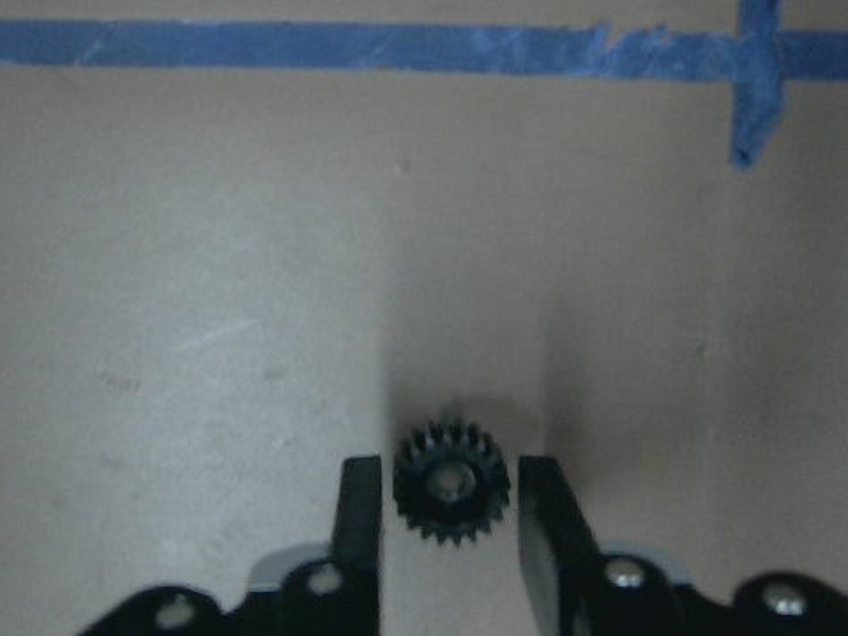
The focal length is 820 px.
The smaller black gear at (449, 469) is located 0.8 cm from the end effector's fingertips.
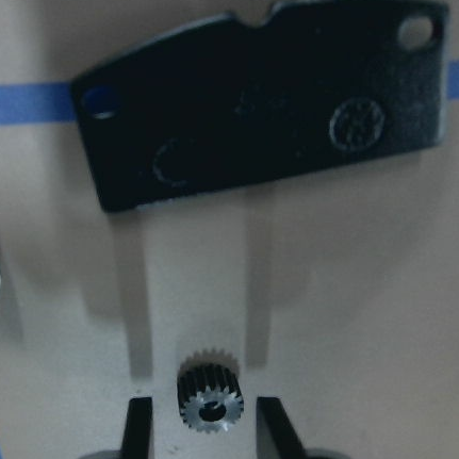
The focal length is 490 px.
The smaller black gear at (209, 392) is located 1.4 cm from the end effector's fingertips.
